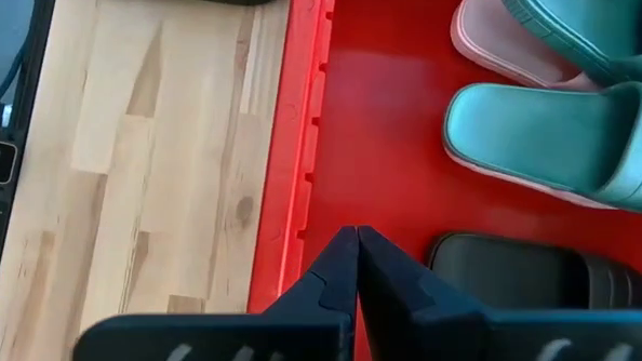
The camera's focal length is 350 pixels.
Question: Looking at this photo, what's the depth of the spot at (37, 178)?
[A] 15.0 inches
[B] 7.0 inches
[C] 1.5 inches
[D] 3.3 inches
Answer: A

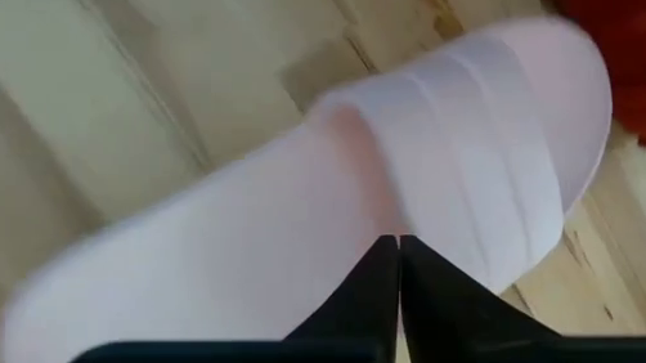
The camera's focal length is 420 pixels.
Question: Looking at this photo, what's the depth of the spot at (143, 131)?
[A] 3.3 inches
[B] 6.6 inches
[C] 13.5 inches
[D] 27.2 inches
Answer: B

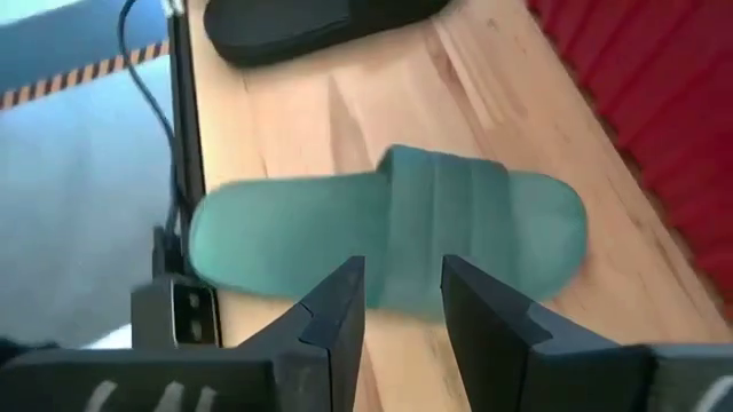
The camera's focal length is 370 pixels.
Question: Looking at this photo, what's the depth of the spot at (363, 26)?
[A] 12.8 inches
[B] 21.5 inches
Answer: A

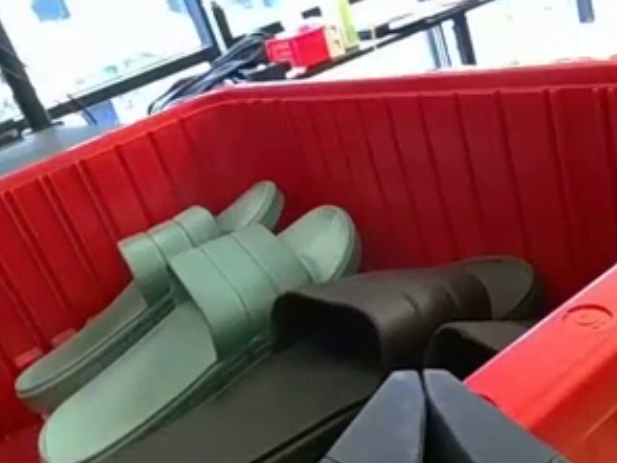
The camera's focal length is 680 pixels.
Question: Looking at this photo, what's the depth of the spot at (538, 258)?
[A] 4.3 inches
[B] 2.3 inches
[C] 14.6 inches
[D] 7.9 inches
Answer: C

